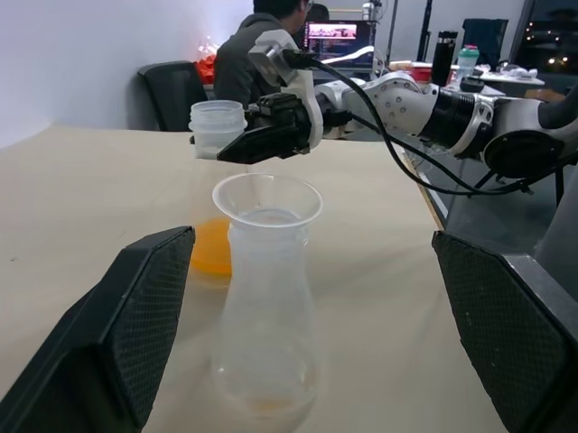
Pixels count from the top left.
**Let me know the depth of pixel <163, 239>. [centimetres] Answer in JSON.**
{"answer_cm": 8.3}

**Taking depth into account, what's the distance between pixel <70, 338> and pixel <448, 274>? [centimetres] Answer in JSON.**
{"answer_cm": 8.6}

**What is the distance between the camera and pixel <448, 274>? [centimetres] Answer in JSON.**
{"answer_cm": 9.3}

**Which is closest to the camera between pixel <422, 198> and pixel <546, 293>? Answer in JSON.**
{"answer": "pixel <546, 293>"}

